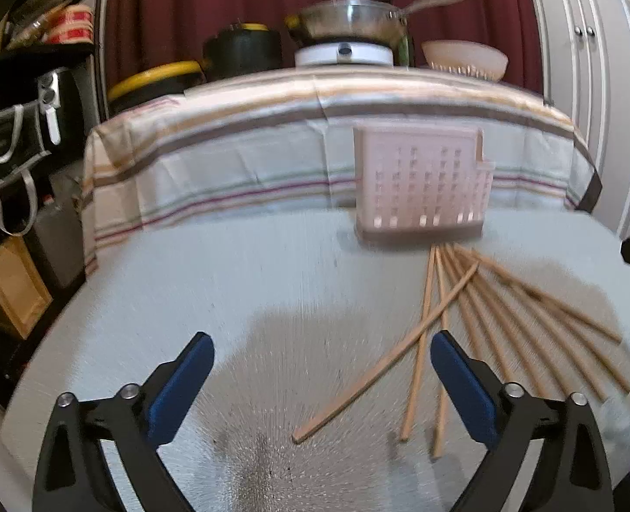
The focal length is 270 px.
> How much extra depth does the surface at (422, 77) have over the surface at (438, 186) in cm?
Around 15.8 centimeters deeper.
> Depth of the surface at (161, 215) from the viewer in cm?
51.0 centimeters.
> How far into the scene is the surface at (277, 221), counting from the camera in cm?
Estimated at 39.9 centimeters.
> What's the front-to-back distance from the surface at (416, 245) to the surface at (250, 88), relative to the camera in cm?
Roughly 11.9 centimeters.
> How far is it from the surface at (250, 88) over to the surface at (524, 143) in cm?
About 58.7 centimeters.
